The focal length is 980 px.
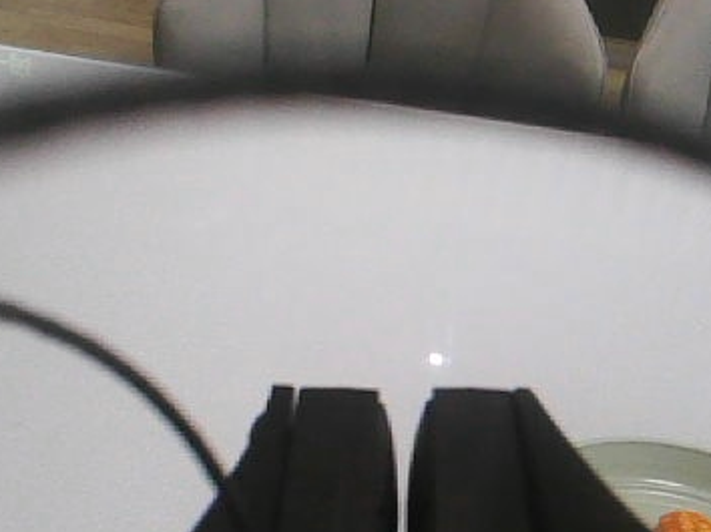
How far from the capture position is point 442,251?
680 millimetres

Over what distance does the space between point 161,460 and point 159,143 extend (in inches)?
13.76

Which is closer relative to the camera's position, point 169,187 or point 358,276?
point 358,276

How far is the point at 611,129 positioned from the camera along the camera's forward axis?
107.7cm

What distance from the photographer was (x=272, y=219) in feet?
2.25

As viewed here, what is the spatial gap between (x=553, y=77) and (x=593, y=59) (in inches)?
1.87

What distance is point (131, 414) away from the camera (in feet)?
1.65

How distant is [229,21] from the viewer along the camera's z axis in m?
1.06

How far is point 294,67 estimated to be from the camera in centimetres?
113.0

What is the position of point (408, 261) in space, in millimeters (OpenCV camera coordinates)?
(36, -3, 664)

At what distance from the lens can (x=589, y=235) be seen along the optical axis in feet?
2.39

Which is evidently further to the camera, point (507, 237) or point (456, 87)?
point (456, 87)

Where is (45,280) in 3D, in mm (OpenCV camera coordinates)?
(-182, 8, 593)

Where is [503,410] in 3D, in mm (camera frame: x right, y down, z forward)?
(16, 16, 109)

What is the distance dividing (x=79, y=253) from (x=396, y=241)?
0.21 meters

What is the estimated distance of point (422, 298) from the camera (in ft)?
2.06

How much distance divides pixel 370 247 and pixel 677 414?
23.0 centimetres

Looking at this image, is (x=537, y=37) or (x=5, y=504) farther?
(x=537, y=37)

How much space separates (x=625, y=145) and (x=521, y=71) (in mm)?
241

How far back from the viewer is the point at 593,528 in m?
0.08

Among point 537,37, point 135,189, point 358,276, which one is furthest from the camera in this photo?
point 537,37

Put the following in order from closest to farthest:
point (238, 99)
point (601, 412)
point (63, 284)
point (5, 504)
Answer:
point (5, 504)
point (601, 412)
point (63, 284)
point (238, 99)

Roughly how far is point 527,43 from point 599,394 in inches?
24.13
